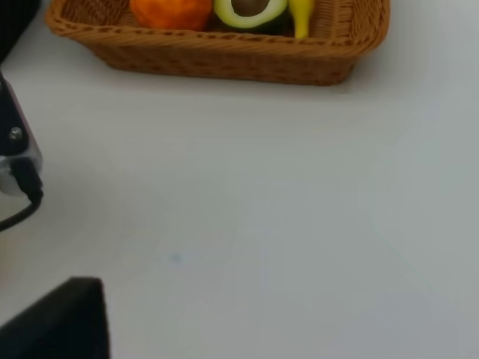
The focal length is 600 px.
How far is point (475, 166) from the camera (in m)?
0.495
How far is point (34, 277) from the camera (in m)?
0.425
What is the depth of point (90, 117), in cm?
53.5
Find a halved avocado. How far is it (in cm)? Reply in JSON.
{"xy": [250, 5], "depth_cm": 55.6}
